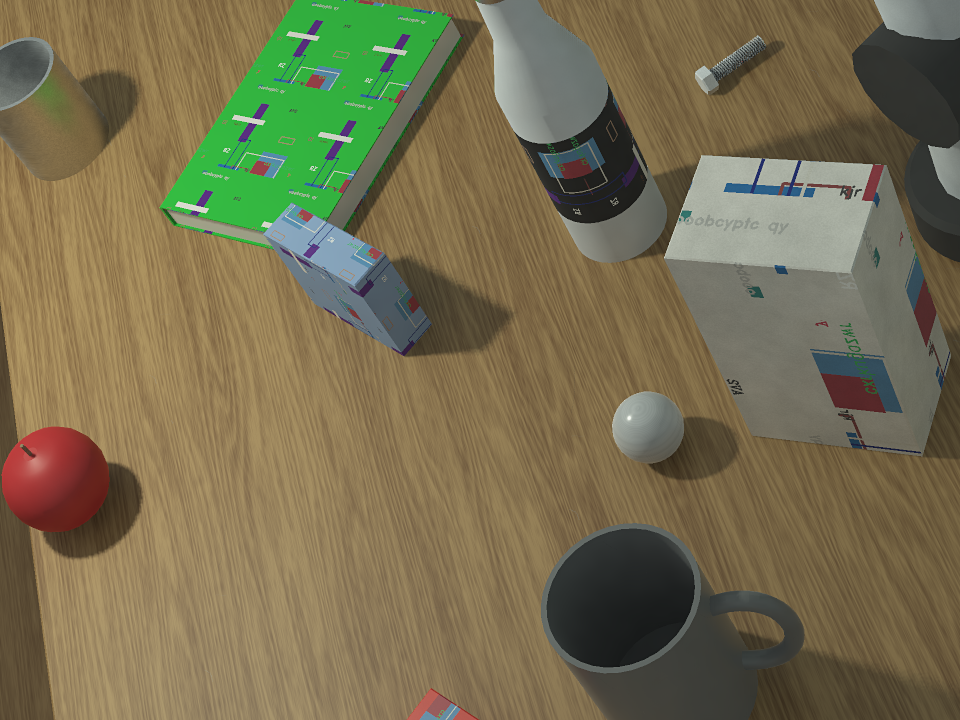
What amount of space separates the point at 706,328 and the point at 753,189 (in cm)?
8.2

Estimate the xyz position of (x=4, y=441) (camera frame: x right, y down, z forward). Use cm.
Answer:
(-57.7, 9.9, 252.8)

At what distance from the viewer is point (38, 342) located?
140.2cm

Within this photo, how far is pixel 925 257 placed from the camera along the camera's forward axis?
117.6 centimetres

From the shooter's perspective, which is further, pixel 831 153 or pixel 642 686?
pixel 831 153

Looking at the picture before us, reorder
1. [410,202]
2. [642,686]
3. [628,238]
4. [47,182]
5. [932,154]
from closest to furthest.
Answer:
[642,686] < [932,154] < [628,238] < [410,202] < [47,182]

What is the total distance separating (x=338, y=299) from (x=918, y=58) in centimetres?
40.1

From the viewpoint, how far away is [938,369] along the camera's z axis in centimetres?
111.4

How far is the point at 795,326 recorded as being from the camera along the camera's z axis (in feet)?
3.397

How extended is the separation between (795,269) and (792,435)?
6.58 inches

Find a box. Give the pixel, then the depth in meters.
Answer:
(348, 278), 1.223 meters

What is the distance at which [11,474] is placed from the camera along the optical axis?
126.2 centimetres

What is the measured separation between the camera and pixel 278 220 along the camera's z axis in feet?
4.173

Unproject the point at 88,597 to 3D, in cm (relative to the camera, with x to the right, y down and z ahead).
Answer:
(-23.7, 14.4, 126.1)

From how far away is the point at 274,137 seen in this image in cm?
139.8

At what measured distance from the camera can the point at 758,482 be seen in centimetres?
113.3

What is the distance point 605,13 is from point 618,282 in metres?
0.226

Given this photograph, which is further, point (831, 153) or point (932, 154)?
point (831, 153)
